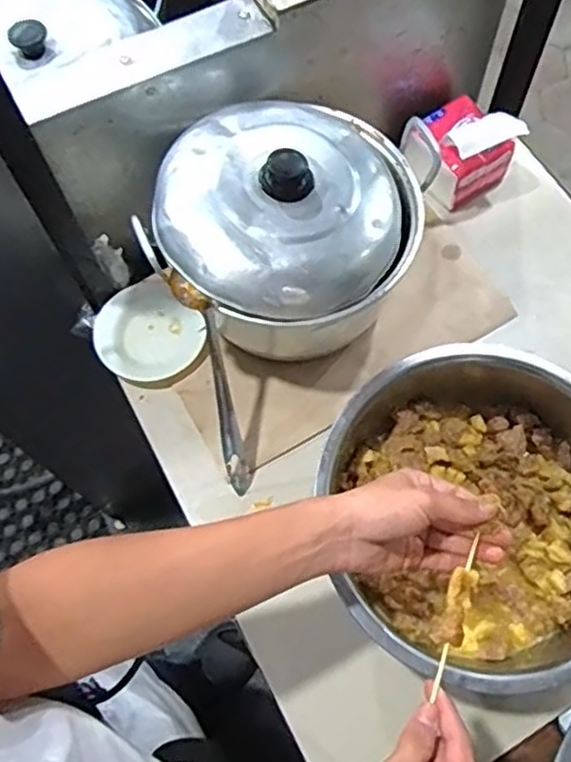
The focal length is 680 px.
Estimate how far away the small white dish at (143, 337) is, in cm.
76.1
